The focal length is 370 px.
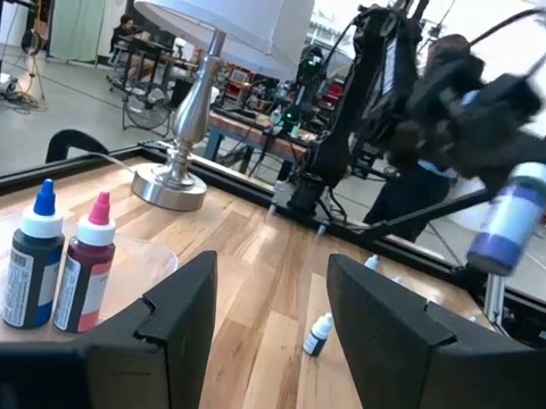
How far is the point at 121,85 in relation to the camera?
16.190ft

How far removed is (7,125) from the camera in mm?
3097

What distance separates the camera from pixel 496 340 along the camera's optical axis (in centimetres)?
6.4

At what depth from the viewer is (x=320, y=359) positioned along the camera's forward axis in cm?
39.4

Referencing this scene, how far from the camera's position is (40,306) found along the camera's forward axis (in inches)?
10.43

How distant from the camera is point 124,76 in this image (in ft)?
15.99

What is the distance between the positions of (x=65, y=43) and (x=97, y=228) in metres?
5.78

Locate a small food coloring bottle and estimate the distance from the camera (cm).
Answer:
[317, 336], 38.9 cm

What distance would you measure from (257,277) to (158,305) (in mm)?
438

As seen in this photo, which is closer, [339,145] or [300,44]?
[300,44]

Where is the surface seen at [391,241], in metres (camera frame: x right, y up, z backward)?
(0.258, -0.081, -0.824)

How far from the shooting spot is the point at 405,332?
0.07 m

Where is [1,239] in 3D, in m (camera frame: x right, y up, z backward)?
(-0.286, -0.037, -0.366)

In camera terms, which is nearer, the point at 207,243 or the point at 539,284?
the point at 207,243

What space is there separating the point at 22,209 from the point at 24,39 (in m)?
5.17

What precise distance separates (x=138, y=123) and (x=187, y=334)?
4.54 m

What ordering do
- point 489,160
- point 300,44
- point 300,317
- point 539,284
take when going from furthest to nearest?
point 539,284 > point 300,44 > point 300,317 > point 489,160

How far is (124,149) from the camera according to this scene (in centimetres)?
75.8
